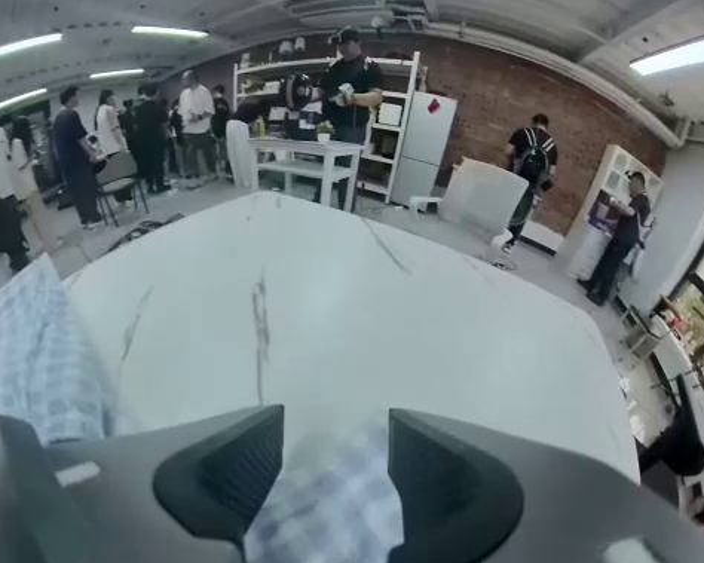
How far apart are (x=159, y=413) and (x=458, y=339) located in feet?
0.829

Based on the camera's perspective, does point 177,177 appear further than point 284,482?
Yes

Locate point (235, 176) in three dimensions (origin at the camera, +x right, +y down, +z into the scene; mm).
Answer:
(-1747, -1637, 3011)

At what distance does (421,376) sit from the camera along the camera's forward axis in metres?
0.165

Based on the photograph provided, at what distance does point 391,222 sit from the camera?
8.409 ft

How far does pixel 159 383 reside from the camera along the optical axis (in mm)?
119

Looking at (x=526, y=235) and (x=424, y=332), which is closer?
(x=424, y=332)

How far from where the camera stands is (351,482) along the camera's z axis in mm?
99

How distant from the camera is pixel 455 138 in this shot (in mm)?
2854

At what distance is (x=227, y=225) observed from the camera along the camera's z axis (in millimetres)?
321

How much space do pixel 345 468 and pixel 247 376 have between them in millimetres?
91

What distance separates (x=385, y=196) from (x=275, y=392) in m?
3.539

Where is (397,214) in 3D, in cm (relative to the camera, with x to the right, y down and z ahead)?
(58.2, -85.9, 281.1)

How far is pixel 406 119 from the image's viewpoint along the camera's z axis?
246.7cm

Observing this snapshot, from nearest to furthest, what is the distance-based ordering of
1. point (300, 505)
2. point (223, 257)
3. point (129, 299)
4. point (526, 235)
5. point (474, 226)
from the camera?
point (300, 505)
point (129, 299)
point (223, 257)
point (474, 226)
point (526, 235)

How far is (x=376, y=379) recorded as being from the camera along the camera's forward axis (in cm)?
15.8

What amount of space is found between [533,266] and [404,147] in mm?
2219

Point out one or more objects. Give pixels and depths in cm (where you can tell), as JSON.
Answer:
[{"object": "checked cloth", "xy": [318, 535]}, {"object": "table", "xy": [303, 147], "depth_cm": 140.5}]
